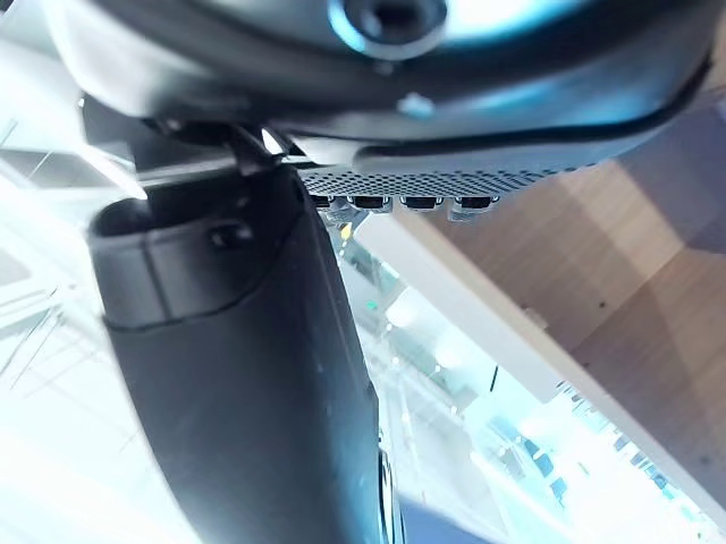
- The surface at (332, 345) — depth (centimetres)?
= 6.8
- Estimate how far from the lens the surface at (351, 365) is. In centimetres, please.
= 7.7
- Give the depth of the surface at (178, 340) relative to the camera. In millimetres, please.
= 54
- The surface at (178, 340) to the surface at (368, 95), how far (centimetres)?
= 4.8
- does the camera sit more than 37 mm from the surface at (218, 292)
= yes
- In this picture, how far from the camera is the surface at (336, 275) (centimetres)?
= 7.5
